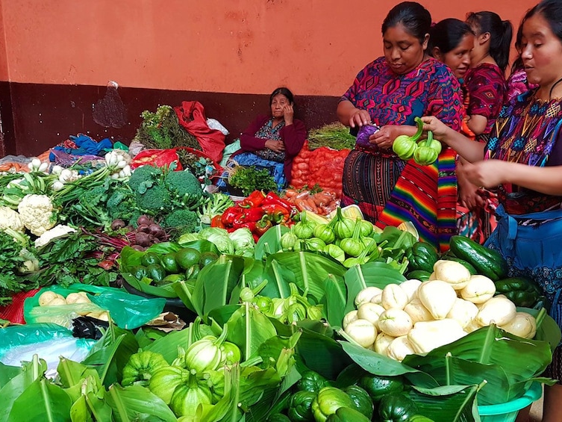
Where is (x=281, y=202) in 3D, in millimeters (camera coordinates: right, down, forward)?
(4, -66, 3949)

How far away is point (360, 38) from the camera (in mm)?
5162

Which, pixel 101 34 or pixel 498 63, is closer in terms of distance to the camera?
pixel 498 63

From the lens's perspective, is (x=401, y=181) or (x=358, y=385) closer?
(x=358, y=385)

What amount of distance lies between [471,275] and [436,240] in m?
1.17

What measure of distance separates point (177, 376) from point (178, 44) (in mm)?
5799

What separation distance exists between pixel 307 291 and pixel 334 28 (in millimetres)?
4015

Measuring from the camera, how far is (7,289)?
286cm

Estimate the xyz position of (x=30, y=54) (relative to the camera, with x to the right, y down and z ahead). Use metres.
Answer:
(-3.42, -2.14, 7.24)

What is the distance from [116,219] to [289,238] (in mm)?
1894

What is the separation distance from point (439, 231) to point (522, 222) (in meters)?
0.91

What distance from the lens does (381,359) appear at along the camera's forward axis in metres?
1.44

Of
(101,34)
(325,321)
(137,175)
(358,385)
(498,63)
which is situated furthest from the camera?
(101,34)

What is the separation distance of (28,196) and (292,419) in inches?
116

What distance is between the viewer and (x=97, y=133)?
7136 mm

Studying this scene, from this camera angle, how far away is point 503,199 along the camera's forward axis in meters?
2.14

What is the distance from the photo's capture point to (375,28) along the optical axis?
507 cm

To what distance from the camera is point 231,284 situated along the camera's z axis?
6.29 ft

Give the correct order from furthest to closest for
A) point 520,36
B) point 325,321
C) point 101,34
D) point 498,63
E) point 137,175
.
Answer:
point 101,34, point 137,175, point 498,63, point 520,36, point 325,321

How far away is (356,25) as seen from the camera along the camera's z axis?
517 cm

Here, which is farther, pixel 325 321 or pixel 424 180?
pixel 424 180

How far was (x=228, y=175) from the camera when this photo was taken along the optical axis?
5373mm

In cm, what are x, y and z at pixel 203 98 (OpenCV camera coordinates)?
(-93, -133, 639)
